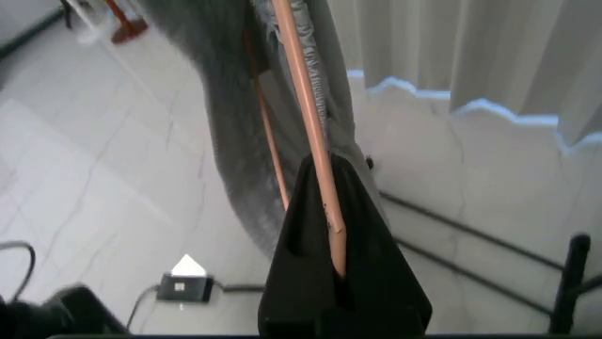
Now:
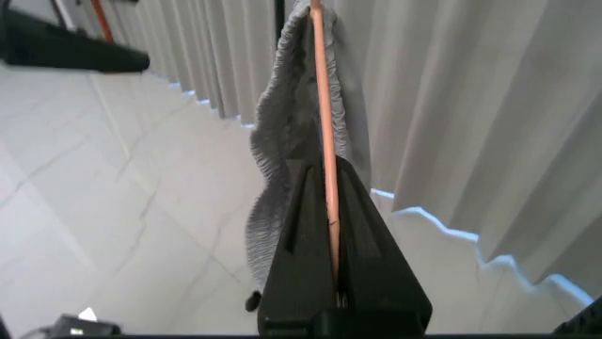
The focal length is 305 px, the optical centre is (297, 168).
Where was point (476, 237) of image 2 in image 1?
[555, 120]
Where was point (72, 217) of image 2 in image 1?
[142, 190]
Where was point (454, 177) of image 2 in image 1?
[523, 56]
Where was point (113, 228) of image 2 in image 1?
[178, 192]
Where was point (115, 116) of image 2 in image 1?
[144, 83]
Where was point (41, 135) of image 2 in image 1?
[89, 120]
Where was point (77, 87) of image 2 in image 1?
[102, 64]
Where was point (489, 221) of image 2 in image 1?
[573, 99]
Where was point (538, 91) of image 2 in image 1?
out of view
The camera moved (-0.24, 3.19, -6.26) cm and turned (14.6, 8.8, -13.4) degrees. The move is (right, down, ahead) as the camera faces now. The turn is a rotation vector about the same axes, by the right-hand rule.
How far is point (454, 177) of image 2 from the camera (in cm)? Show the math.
Match in image 1: (523, 56)
Lens distortion: small
Without the rotation = (523, 56) rotated by (-14.6, -8.8, 13.4) degrees = (460, 186)
Parallax in y = 186 − 177 = 9 px, too small to triangulate
Estimated depth ≈ 123.4 cm
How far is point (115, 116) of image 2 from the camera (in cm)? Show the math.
Match in image 1: (144, 83)
Lens distortion: small
Without the rotation = (144, 83) rotated by (-14.6, -8.8, 13.4) degrees = (107, 119)
Parallax in x = 107 − 115 = -8 px, too small to triangulate
Estimated depth ≈ 212.6 cm
